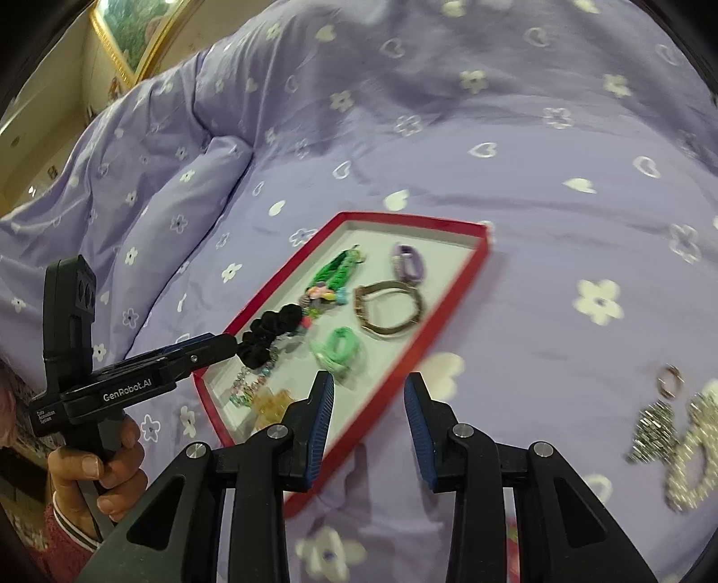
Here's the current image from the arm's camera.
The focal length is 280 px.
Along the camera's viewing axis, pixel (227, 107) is 53 centimeters out.
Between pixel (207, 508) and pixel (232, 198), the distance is 73 centimeters.
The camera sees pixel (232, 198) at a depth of 62 centimeters.
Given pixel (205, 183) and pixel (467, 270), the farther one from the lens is pixel (205, 183).
